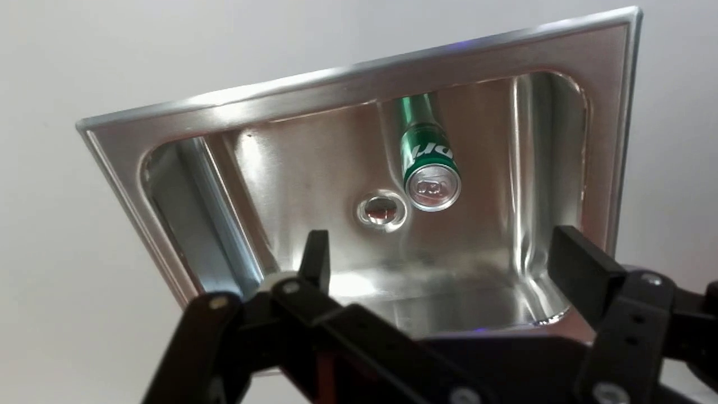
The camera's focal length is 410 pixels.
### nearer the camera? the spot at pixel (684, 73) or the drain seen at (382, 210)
the spot at pixel (684, 73)

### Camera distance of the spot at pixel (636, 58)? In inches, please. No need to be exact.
about 13 inches

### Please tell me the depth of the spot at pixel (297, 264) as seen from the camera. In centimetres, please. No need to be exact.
about 57 centimetres

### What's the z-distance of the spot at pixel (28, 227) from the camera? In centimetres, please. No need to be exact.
about 43 centimetres

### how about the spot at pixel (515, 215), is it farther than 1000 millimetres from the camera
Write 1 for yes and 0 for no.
0

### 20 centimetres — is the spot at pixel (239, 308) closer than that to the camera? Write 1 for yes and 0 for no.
1

